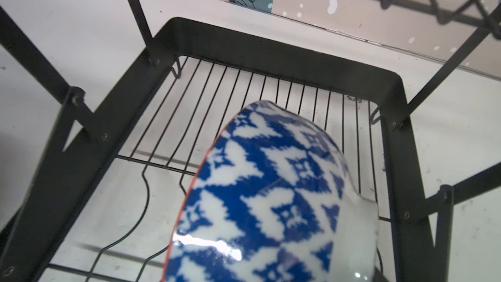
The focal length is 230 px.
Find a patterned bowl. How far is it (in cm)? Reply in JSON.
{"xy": [269, 266], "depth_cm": 6.3}
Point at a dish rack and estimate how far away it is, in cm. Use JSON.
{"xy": [191, 81], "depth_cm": 30.5}
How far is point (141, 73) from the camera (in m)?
0.232
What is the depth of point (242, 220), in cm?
6.5
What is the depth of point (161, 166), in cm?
22.2
